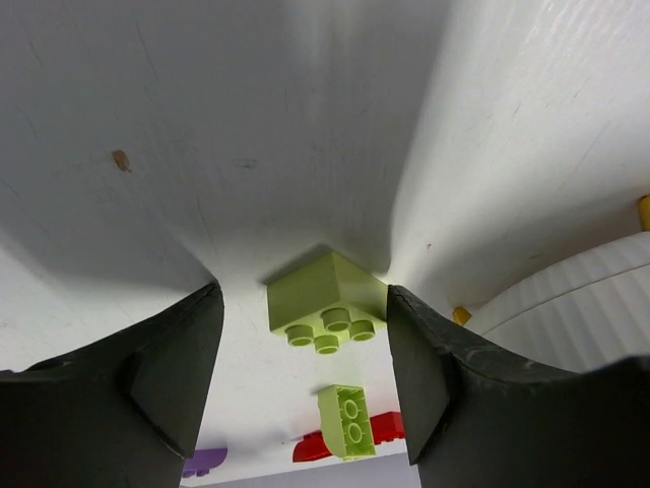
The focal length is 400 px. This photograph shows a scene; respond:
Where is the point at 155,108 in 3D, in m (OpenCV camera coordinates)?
(-0.034, -0.029, 0.083)

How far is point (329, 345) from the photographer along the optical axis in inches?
5.90

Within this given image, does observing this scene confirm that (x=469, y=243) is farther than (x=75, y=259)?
Yes

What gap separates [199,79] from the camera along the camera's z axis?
7.9 cm

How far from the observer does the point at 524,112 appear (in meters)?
0.098

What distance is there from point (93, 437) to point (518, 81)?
0.111m

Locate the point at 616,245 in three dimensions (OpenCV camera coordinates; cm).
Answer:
(9.9, -0.1, 13.0)

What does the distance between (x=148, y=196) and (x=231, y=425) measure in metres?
0.303

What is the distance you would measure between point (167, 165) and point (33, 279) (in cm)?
7.1

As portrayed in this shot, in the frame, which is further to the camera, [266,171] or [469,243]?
[469,243]

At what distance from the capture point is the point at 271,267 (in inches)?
5.59

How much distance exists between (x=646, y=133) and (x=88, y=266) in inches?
6.67

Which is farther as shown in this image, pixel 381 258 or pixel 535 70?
pixel 381 258

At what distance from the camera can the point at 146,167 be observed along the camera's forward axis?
0.096 m

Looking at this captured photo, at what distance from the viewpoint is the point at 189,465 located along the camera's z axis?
43.1 cm

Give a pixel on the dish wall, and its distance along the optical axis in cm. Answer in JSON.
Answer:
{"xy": [569, 294], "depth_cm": 13.0}

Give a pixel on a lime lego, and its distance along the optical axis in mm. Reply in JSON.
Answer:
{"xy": [323, 299], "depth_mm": 134}

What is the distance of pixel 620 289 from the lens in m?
0.122

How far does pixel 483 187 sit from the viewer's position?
12.0cm
